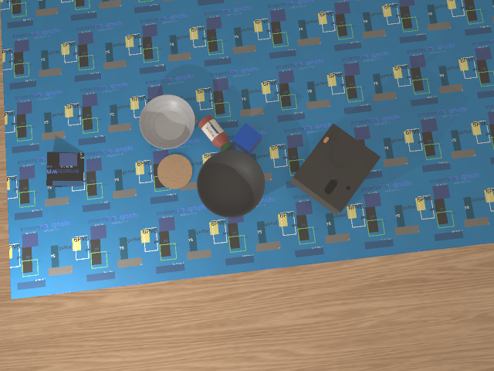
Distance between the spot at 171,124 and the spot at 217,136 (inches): 6
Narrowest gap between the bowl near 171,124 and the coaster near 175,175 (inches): 1
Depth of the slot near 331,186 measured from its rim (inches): 1
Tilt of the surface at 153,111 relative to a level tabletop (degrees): 40
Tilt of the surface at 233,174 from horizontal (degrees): 4
